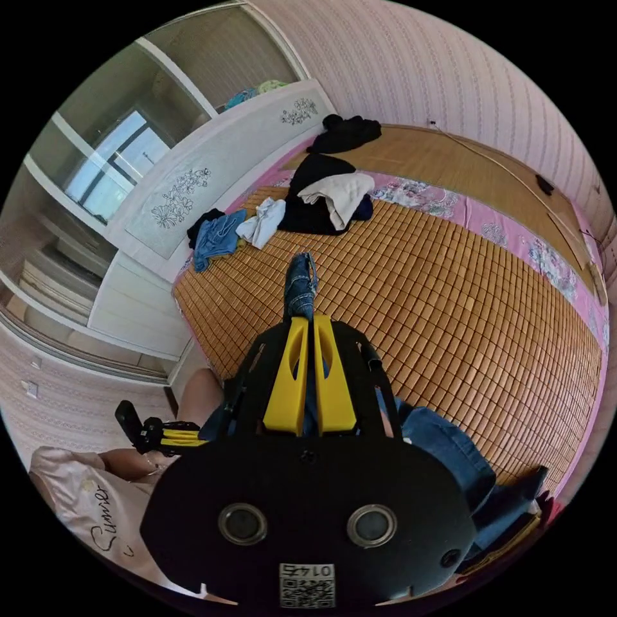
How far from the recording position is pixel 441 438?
0.880 feet

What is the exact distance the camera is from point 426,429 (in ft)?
0.96

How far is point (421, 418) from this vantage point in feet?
1.00
